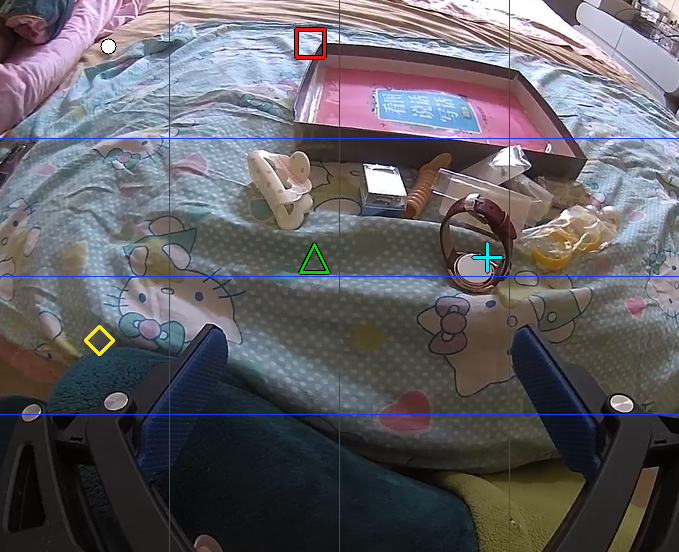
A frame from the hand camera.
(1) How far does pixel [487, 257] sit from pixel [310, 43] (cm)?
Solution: 46.4
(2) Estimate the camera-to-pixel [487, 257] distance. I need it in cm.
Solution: 24.8
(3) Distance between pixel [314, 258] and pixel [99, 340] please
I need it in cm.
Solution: 16.9
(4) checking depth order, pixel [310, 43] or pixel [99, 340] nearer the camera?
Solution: pixel [99, 340]
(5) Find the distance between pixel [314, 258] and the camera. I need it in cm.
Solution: 24.1
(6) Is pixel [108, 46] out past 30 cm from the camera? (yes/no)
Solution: yes
